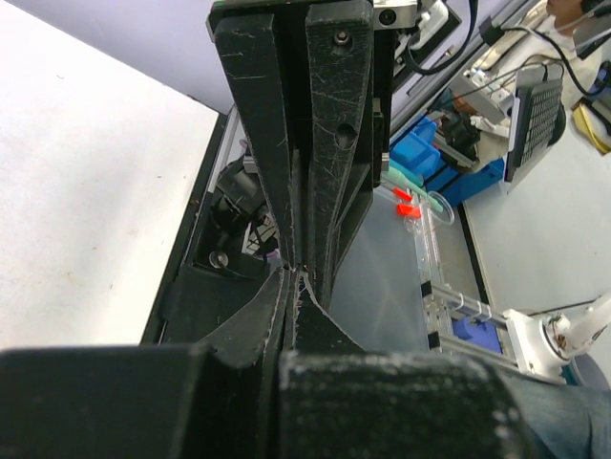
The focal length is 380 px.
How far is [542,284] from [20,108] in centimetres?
252.8

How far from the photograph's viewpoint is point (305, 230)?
0.158 meters

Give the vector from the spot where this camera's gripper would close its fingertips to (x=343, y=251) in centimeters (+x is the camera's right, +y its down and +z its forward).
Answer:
(2.4, -0.9, 3.2)

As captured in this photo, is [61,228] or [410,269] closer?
[61,228]

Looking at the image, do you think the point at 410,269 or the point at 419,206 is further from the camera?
the point at 419,206

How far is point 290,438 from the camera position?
0.098 feet

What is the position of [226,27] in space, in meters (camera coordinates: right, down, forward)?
(-0.027, -0.071, 0.129)

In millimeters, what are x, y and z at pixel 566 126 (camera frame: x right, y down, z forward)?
(1698, -690, 2392)

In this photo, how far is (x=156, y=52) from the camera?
703 millimetres

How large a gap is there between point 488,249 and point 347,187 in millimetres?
2767

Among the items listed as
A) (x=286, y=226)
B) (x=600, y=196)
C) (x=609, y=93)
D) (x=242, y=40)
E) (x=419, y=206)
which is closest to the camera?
(x=242, y=40)

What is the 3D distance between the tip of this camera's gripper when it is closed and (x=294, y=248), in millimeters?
12

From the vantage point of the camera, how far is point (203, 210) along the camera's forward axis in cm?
61.0

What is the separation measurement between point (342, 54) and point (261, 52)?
0.093 ft

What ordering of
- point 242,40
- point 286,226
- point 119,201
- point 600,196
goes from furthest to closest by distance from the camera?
point 600,196, point 119,201, point 286,226, point 242,40

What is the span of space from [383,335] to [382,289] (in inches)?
3.94

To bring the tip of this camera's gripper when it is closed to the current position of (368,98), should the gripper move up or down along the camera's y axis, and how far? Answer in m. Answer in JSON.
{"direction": "up", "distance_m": 0.072}

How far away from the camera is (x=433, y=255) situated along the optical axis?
2.968 feet

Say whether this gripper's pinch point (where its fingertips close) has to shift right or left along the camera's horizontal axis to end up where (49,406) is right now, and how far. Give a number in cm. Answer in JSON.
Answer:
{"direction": "left", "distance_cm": 1.6}

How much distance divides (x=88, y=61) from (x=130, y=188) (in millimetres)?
260

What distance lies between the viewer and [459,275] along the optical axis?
251.3 centimetres

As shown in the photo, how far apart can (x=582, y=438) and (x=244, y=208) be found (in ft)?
2.957

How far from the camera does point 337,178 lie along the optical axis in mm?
146

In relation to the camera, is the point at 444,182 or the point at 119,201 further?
the point at 444,182

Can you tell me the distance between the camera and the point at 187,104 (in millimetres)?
715

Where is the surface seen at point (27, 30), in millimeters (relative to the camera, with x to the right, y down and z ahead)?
(-445, -327, 598)

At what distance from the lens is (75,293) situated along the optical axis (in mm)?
452
